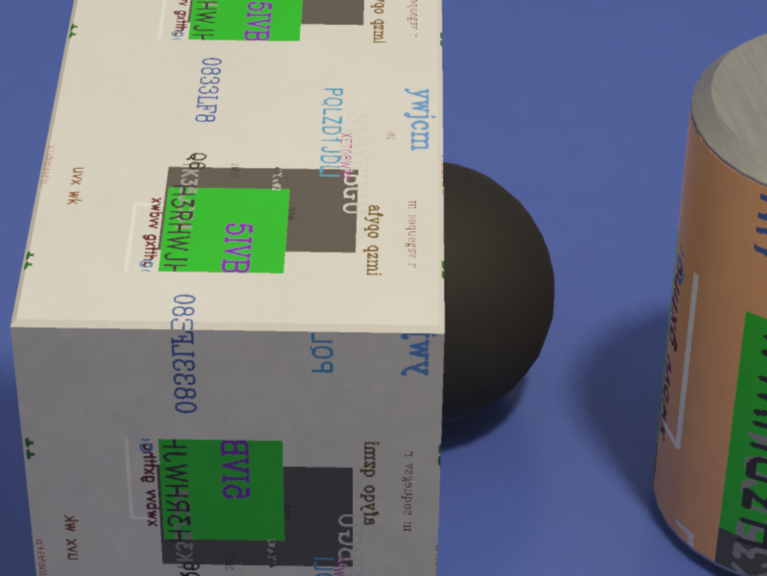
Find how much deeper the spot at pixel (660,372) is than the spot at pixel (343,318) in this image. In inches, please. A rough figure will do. 13
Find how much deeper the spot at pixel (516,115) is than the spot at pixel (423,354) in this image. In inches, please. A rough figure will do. 16
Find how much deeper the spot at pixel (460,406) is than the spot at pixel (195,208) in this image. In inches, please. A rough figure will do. 10
